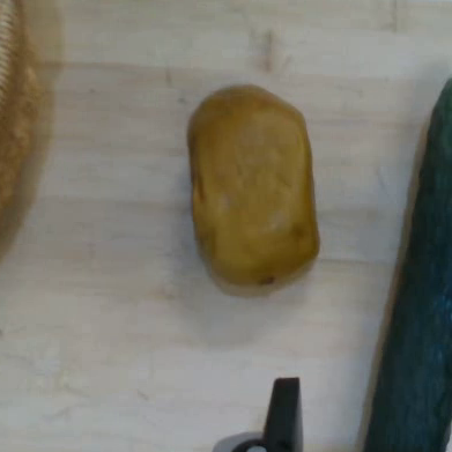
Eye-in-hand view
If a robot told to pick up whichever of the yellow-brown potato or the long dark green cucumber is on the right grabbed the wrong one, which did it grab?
the yellow-brown potato
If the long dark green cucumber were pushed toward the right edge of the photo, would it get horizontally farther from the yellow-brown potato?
yes
